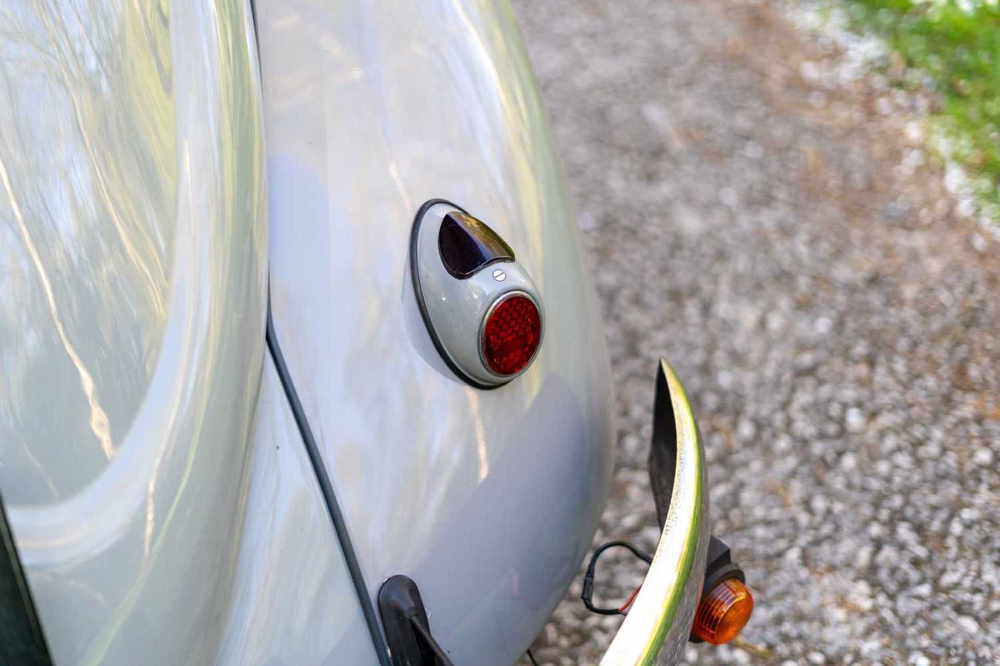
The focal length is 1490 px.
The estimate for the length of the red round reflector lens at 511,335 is 5.6 cm.
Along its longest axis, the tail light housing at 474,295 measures 13.4 cm.
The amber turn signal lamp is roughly 4.9 cm across.
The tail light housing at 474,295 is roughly 7.7 cm across.
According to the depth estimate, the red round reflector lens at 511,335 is 102.1 cm from the camera.
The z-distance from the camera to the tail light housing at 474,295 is 100.5 cm.
